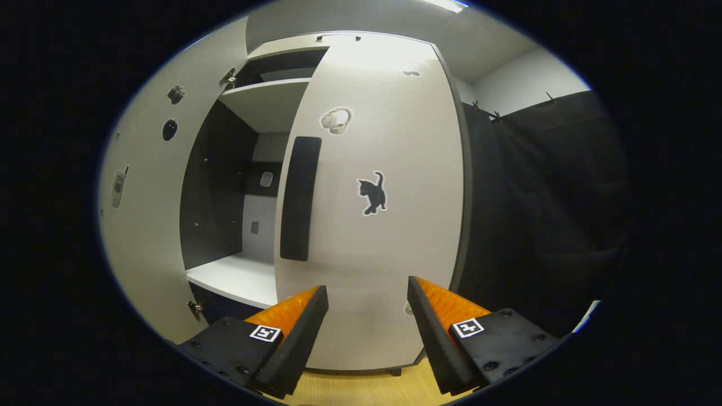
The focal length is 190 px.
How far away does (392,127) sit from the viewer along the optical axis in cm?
22.5

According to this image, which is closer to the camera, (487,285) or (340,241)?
(340,241)

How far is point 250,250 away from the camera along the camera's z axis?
1.632ft

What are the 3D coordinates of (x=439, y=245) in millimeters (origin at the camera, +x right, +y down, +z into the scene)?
(108, 59, 227)

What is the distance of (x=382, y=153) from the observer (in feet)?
0.728

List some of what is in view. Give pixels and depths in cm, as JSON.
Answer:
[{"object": "white shelf", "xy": [237, 278], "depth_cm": 28.7}]

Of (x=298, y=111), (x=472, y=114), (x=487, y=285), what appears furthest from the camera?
(x=472, y=114)

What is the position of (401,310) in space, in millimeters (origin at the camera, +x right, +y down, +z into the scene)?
(58, 171, 219)

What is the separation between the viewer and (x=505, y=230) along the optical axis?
73.8 centimetres

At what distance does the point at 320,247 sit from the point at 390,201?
0.107m

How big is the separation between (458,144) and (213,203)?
531mm

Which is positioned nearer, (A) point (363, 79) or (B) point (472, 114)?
(A) point (363, 79)

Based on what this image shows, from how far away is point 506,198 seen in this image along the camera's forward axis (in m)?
0.754

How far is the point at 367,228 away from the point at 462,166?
7.07 inches

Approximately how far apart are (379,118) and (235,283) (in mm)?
422

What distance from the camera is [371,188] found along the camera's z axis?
0.718 ft

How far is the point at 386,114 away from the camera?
22.4 centimetres

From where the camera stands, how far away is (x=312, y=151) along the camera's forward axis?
6.86 inches
